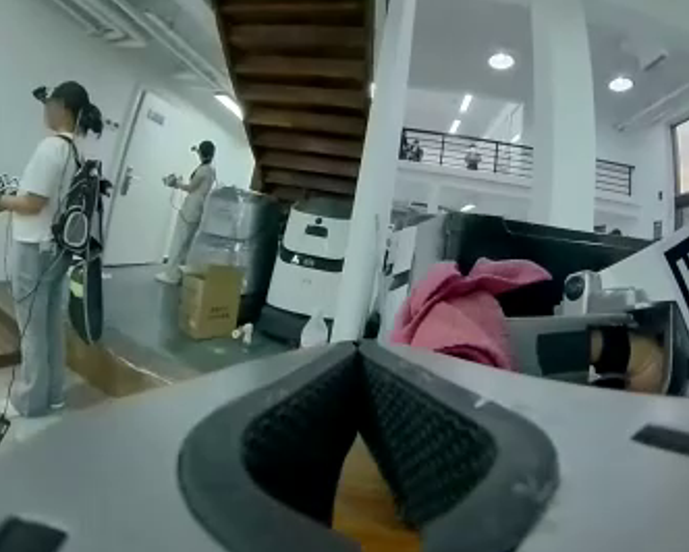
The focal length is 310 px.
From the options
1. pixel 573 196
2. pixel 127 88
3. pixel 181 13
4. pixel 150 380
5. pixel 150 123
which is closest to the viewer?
pixel 573 196

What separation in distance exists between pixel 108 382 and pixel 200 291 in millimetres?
788

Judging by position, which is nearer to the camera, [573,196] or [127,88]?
[573,196]

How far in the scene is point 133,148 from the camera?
2922 millimetres

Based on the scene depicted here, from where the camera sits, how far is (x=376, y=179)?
1539 mm

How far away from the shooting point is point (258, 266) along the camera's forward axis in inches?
102.27

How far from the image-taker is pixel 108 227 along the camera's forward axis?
2.963 metres

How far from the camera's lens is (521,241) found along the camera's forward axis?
0.395 meters

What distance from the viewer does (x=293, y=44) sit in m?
1.958

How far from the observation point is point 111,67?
87.28 inches

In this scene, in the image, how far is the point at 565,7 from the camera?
1.001 metres

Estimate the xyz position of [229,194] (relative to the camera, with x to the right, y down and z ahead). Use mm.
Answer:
(-969, -653, 2464)

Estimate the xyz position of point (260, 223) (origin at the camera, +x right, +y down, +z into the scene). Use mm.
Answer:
(-710, -427, 2568)

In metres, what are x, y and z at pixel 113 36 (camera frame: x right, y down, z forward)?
(-2.223, -2.064, 1.949)

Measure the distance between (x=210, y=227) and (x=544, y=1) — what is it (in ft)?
9.272

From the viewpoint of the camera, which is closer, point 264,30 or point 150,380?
point 150,380

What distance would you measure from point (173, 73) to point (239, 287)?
9.353 feet

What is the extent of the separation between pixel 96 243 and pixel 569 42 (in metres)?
2.597

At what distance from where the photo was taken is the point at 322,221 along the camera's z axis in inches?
88.42

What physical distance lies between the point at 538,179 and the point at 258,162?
2.803m

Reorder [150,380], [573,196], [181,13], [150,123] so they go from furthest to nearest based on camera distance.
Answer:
[150,123]
[181,13]
[150,380]
[573,196]

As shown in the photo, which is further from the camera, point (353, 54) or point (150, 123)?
point (150, 123)

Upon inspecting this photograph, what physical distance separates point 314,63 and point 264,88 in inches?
22.80
